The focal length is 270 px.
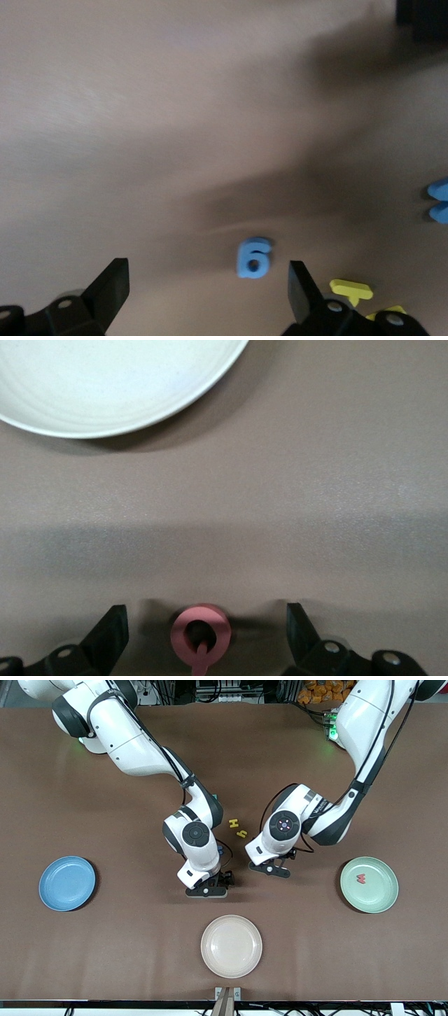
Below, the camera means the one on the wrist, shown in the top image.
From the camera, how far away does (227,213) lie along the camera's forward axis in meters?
0.21

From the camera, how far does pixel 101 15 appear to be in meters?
0.17

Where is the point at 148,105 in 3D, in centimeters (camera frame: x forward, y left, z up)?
(18.3, 5.2, 4.4)

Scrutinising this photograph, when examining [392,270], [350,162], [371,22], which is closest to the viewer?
[371,22]

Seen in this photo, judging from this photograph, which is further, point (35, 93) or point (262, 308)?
point (262, 308)

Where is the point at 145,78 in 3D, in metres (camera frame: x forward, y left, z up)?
(0.178, 0.053, 0.061)

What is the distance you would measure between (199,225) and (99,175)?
8.3cm

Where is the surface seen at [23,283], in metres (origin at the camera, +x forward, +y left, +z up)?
(0.224, 0.169, -0.093)

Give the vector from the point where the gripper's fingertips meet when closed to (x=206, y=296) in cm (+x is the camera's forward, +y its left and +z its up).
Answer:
(6.4, 0.6, -4.4)

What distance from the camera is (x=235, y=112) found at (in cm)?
18.5

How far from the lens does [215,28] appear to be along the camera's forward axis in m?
0.17

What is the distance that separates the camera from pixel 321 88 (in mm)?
180

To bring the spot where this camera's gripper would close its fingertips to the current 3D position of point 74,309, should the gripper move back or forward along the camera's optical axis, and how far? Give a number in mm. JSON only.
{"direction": "back", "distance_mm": 64}

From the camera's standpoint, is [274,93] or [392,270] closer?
[274,93]

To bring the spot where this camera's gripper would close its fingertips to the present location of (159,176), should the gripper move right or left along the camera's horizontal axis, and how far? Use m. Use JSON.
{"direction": "left", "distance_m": 0.038}

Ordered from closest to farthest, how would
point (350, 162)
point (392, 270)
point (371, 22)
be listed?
1. point (371, 22)
2. point (350, 162)
3. point (392, 270)

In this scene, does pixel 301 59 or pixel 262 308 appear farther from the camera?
pixel 262 308

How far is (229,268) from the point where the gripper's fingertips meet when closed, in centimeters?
6.0

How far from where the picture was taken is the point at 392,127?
18.8 centimetres

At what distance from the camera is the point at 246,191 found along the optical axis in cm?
20.1

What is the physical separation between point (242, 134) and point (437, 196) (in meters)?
0.15

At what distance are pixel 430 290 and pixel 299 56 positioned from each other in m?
0.22

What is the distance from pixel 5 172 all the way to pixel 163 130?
12.2 cm

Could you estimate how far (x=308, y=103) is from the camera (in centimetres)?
18.3

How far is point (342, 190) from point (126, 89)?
0.17 meters

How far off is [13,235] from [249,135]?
19.9 cm

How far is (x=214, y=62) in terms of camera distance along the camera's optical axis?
6.91 inches
